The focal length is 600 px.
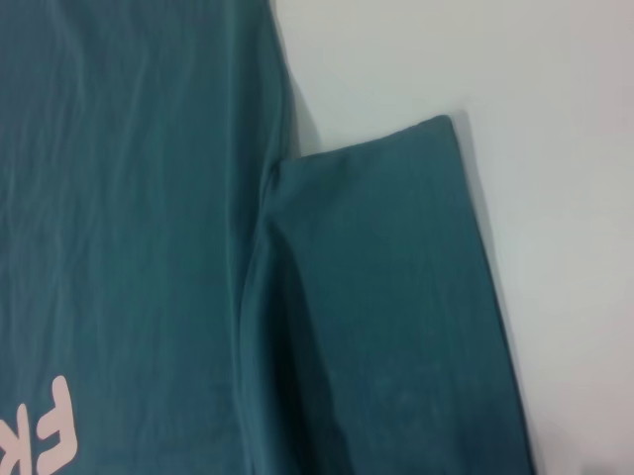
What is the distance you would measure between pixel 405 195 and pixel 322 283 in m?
0.05

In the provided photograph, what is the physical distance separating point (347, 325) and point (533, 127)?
0.10m

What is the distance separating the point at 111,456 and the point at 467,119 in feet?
0.76

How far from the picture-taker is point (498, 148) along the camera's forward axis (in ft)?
0.75

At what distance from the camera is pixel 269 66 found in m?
0.30

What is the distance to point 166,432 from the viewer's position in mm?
282

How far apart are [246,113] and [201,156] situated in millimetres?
35

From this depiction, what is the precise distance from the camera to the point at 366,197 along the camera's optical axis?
25.6 cm

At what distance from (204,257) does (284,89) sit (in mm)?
92

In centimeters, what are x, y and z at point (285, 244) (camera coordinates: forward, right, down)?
(27.1, -1.7, 0.2)

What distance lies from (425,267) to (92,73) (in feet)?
0.90

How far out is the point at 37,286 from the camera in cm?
36.8

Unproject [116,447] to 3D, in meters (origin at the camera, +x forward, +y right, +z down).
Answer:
(0.297, -0.101, 0.102)

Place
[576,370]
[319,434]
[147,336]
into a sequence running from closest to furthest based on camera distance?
1. [576,370]
2. [319,434]
3. [147,336]

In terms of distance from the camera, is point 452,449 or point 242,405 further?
point 242,405

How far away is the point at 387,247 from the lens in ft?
0.80

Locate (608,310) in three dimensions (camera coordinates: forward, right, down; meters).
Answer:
(0.195, 0.092, 0.023)

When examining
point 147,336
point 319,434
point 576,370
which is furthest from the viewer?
point 147,336

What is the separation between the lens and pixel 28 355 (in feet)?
1.17

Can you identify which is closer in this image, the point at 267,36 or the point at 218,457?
the point at 218,457

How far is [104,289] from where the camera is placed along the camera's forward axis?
13.09 inches

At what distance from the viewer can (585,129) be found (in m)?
0.21

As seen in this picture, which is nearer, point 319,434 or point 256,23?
point 319,434
